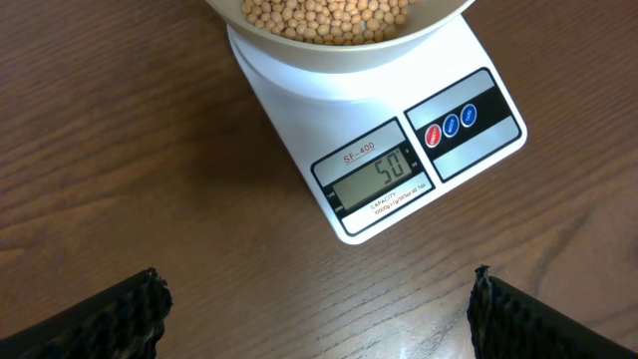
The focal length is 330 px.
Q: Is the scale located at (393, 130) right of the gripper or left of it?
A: Confirmed: right.
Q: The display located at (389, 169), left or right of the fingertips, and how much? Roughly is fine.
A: Estimate: 5 cm to the right.
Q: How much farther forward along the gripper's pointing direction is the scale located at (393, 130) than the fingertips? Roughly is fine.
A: Close to 14 cm.
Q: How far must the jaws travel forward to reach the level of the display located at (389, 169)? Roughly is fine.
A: Around 13 cm forward.
